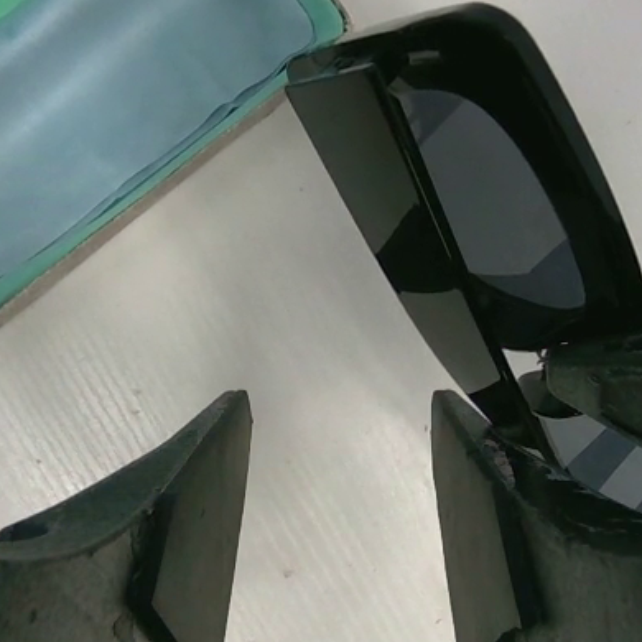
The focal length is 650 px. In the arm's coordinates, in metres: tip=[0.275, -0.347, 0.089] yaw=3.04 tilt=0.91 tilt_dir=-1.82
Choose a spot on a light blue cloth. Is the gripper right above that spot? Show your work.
Light blue cloth: at (13, 137)
Where the gripper would land: (299, 380)
Error right in the picture ~ -0.090 m
Error up in the picture ~ 0.077 m
Picture right, in the arm's axes = (cos(yaw), sin(yaw)) = (cos(3.04), sin(3.04)) = (-0.995, 0.101)
Picture up, in the arm's axes = (-sin(yaw), cos(yaw)) = (-0.101, -0.995)
Move = error right * picture right + error up * picture up = -0.090 * (-0.995, 0.101) + 0.077 * (-0.101, -0.995) = (0.082, -0.086) m
Target = tip + move = (0.275, -0.347) + (0.082, -0.086) = (0.357, -0.433) m
Distance to move = sqrt(0.082**2 + (-0.086)**2) = 0.119 m
Lined up (within 0.02 m)? 0.119 >= 0.02, so no
